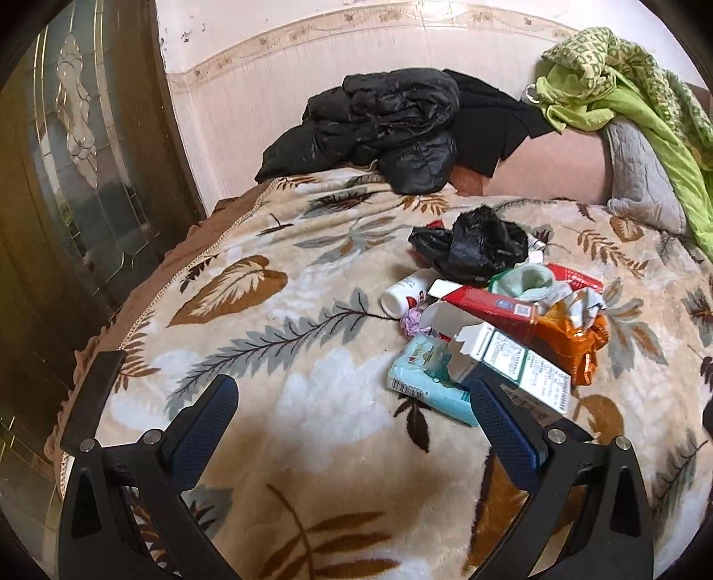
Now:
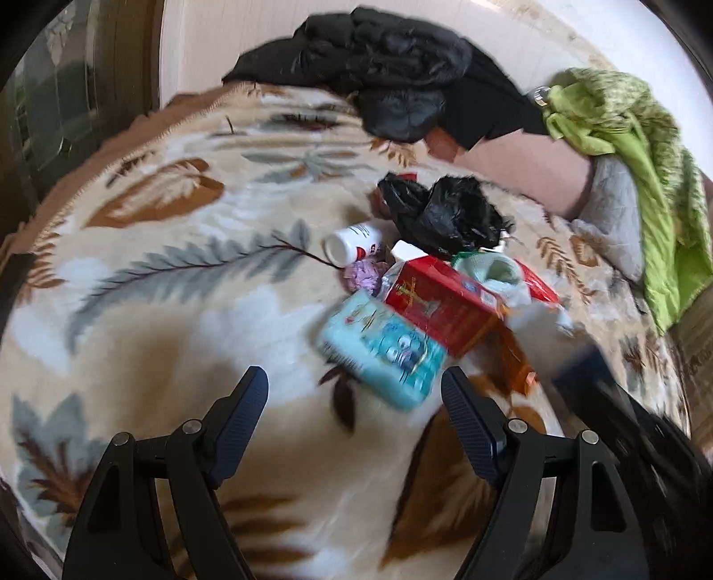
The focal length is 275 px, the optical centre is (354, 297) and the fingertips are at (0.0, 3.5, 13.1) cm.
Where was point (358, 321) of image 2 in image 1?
[419, 357]
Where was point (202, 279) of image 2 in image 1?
[283, 352]
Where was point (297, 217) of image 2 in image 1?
[354, 287]
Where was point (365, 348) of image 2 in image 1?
[428, 379]
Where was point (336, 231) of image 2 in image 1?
[387, 289]
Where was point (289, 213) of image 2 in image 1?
[347, 284]
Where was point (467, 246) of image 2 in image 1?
[499, 267]
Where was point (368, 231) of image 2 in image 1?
[413, 282]
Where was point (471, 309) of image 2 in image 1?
[509, 323]
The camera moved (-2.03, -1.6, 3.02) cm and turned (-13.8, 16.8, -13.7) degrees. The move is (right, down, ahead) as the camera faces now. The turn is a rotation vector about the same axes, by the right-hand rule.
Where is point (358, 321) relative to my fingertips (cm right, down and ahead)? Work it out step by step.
Same point in image 1: (419, 357)
Lens distortion: small
Corrected for the turn = (419, 357) rotated by (13.8, -16.8, 13.7) degrees = (329, 293)
Parallax in x = 329 - 358 = -29 px
Pixels from centre = 329 - 354 = -25 px
Depth = (focal length * move right - pixels from centre * move ahead) / parallax = (275 * (-2.03) - (-25) * 3.02) / (-29) = (-558.25 - (-75.5)) / (-29) = -482.75 / (-29) = 16.6 cm
Right of the camera = (x - centre x) * depth / focal length = (358 - 354) * 16.6 / 275 = 0.2 cm
Down from the camera = (y - centre y) * depth / focal length = (321 - 297) * 16.6 / 275 = 1.4 cm
Offset = (right, down, depth) - fingertips = (0.2, 1.4, 16.6) - (0.0, 3.5, 13.1) = (0.2, -2.1, 3.5) cm
Between the fingers? no
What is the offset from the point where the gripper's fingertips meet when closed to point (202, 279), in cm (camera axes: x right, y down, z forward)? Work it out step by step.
Same point in image 1: (283, 352)
Lens distortion: too large to triangulate
Estimated depth: about 18.3 cm
Right of the camera: about -11.5 cm
Down from the camera: about -1.3 cm
Offset = (right, down, depth) - fingertips = (-11.5, -1.3, 18.3) - (0.0, 3.5, 13.1) = (-11.5, -4.8, 5.2) cm
Between the fingers? no
